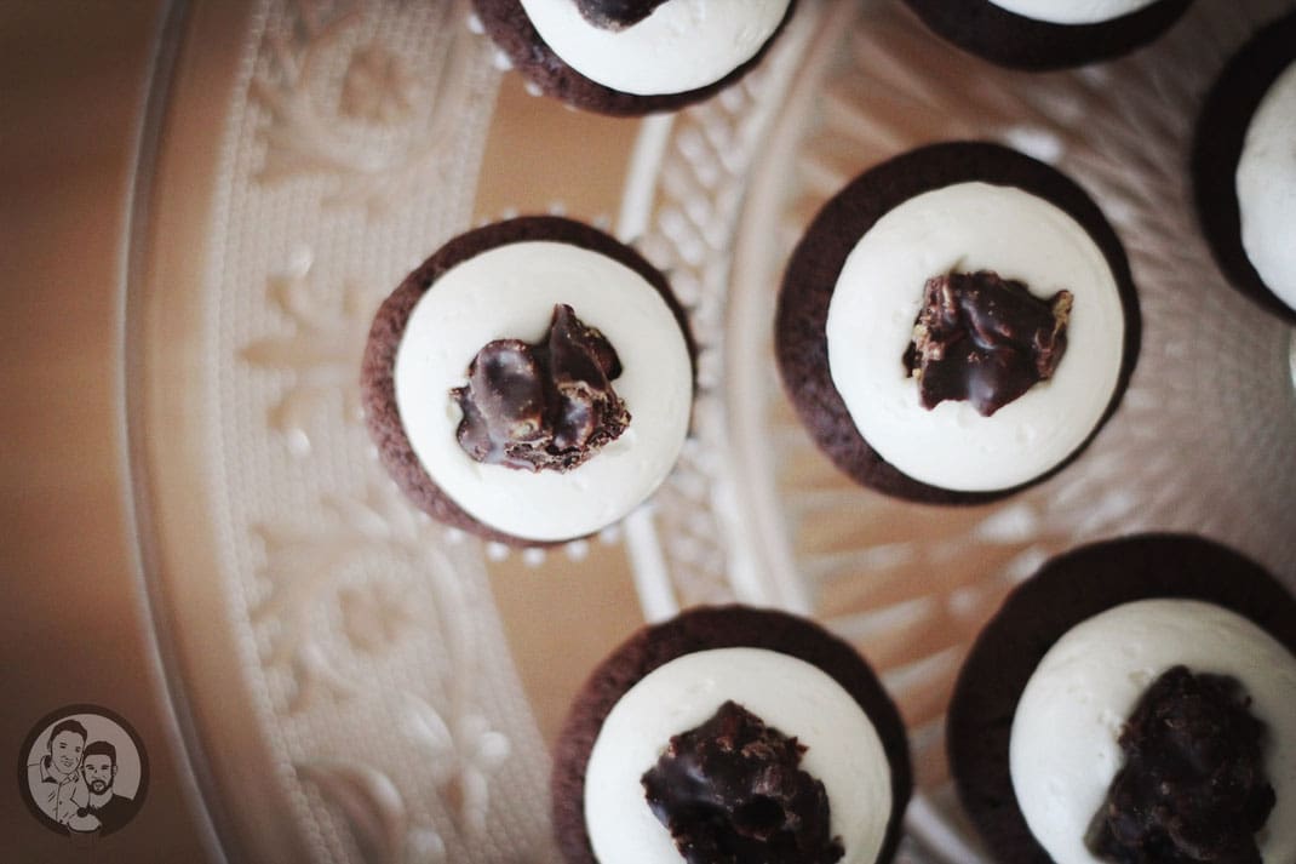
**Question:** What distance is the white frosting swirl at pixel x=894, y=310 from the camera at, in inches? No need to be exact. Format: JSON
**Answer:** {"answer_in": 7}

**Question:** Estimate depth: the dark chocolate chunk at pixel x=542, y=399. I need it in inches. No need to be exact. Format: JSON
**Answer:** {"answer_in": 6}

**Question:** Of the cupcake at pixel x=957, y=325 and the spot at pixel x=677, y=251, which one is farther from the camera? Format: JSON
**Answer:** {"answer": "spot at pixel x=677, y=251"}

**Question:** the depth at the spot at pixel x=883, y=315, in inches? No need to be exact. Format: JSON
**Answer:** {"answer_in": 7}

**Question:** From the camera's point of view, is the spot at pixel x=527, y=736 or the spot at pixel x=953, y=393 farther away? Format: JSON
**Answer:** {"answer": "spot at pixel x=527, y=736"}

